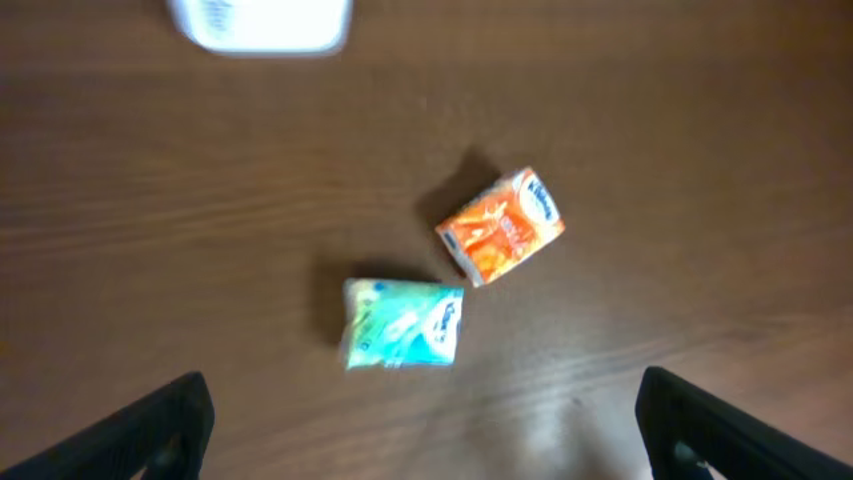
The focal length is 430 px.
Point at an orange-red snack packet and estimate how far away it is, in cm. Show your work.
Location: (508, 224)
Edge pixels: (457, 259), (548, 194)
Size in pixels = √((548 − 457)² + (259 − 194)²) = 112 px
Physical size ≈ 7.6 cm
Depth = focal length × physical size / size in pixels = 430 × 7.6 / 112 = 29.2 cm
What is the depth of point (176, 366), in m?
0.250
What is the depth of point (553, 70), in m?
0.342
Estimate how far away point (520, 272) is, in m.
0.324
